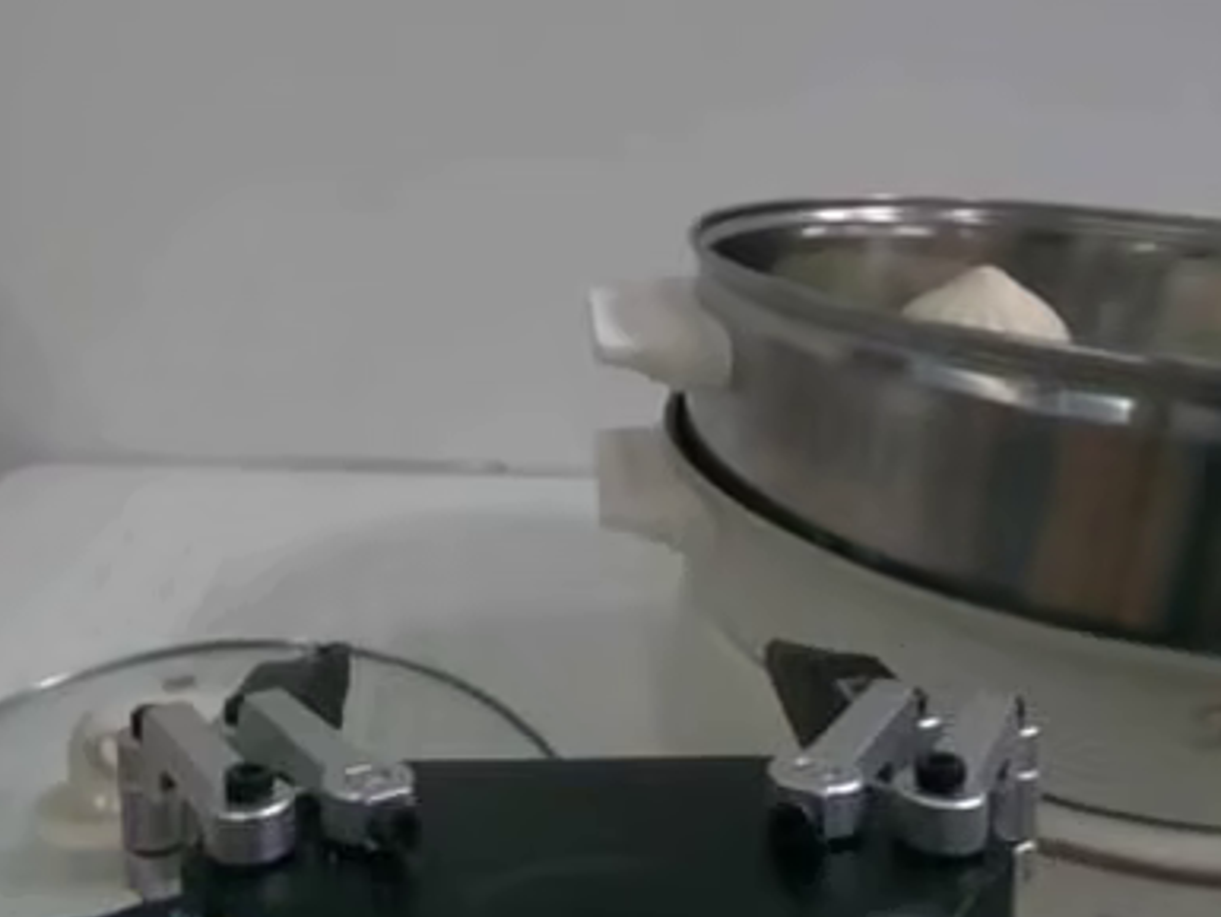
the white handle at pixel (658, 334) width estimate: 43 millimeters.
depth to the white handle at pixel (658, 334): 348 millimeters.
